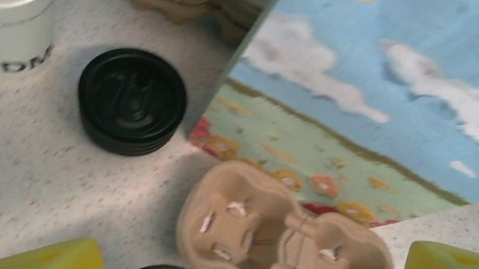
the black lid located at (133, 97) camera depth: 12.1in
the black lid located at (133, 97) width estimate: 3.4in
